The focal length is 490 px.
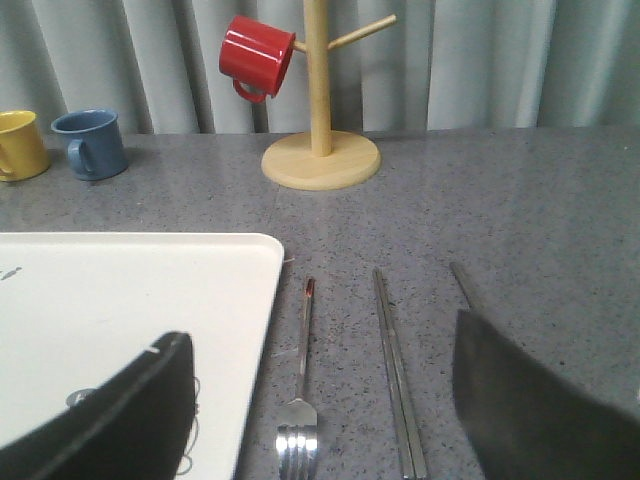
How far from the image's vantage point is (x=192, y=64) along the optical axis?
0.70 metres

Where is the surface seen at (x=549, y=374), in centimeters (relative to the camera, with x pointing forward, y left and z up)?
(8.9, -4.2, -2.6)

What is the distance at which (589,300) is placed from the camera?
39.1 centimetres

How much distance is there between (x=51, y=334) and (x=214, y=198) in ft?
0.75

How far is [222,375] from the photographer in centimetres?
34.5

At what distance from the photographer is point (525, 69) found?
66.1 centimetres

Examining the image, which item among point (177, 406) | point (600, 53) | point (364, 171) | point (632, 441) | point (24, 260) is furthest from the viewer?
point (600, 53)

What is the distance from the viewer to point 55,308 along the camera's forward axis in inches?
16.00

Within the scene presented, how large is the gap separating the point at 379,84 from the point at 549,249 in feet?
1.09

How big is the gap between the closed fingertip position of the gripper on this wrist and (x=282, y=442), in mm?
207

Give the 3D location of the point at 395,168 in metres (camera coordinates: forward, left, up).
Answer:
(0.597, -0.095, 0.073)

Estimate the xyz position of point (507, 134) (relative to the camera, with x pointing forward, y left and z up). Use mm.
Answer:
(662, -255, 126)

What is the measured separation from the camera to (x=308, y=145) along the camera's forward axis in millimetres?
637

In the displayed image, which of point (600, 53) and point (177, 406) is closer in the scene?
point (177, 406)

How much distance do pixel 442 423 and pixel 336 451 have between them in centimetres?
6.8

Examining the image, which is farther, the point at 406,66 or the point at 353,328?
the point at 406,66

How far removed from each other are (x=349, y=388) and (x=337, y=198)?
25.4 cm

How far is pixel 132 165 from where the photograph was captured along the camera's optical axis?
63.9cm

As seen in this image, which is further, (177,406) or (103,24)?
(103,24)

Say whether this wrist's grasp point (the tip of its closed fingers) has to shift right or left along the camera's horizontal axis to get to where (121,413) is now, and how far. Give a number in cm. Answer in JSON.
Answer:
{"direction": "left", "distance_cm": 3.4}

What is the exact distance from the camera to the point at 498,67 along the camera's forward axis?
665 mm

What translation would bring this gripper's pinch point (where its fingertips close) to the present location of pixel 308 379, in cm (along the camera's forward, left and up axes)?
(22.5, 0.9, -7.2)

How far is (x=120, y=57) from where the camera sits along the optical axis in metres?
0.70

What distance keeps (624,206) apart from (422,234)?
0.691 feet

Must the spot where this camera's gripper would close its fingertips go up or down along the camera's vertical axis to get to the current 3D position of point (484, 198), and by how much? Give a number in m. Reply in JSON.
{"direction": "up", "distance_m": 0.064}

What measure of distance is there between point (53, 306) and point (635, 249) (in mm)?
502

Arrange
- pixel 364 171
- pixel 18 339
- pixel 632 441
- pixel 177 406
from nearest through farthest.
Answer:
pixel 632 441 → pixel 177 406 → pixel 18 339 → pixel 364 171
